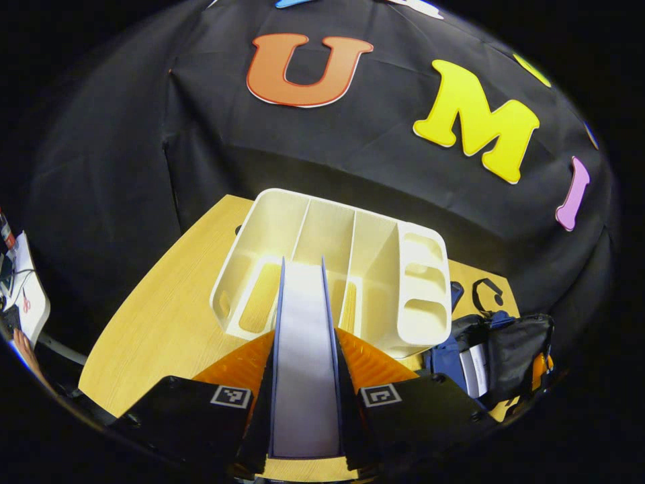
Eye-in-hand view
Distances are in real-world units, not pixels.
Going straight from the spot at pixel [314, 400] to the spot at pixel [337, 378] covers 2 cm.
Going straight from the spot at pixel [239, 120] to the spot at pixel [168, 339] covers 59 cm.
Going straight from the spot at pixel [221, 109] to the spot at pixel [482, 288] covers 100 cm.
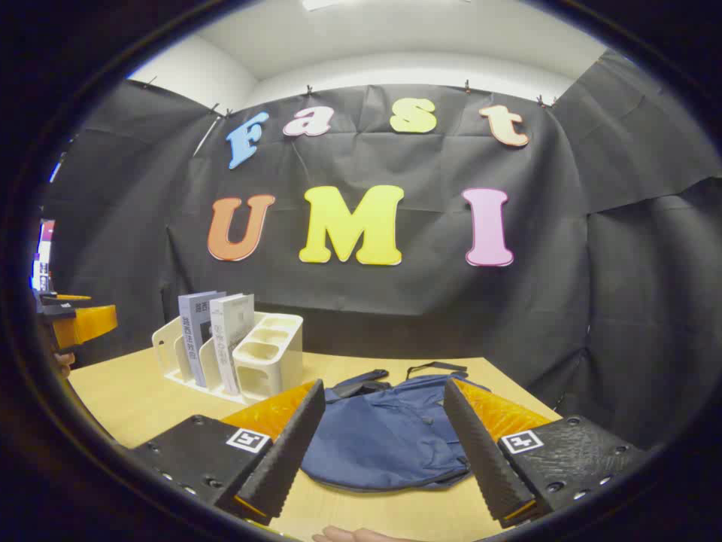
Going straight from the spot at pixel [387, 302] to the spot at pixel [572, 227] covers 73 cm.
Going straight from the spot at pixel [493, 377] to the spot at pixel [232, 189] covers 128 cm.
Going straight from the spot at pixel [182, 231] to the spot at pixel [303, 156] covers 69 cm.
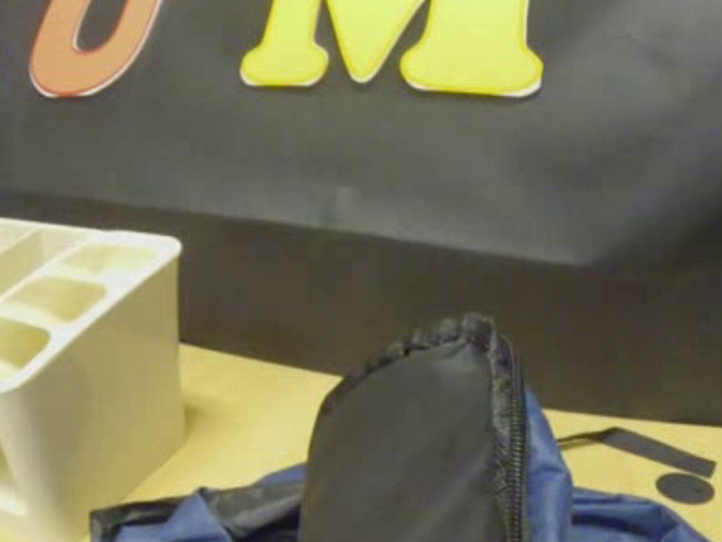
Going straight from the spot at pixel [170, 37] to the spot at pixel [104, 500] covers 63 cm.
Going straight from the spot at pixel [593, 161] to the spot at pixel [669, 83] covers 11 cm.
Going straight from the spot at pixel [135, 290] to the spot at pixel [658, 233] covers 45 cm.
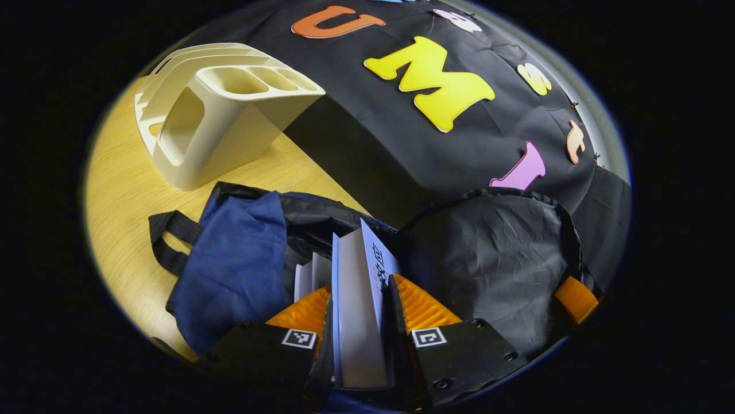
Going straight from the spot at pixel [386, 104] to the spot at pixel [474, 135] covers 27 cm.
Going straight from the spot at pixel [304, 328] to the spot at pixel [492, 105] covers 69 cm.
Going straight from the spot at pixel [373, 162] to the spot at pixel [491, 113] covers 43 cm.
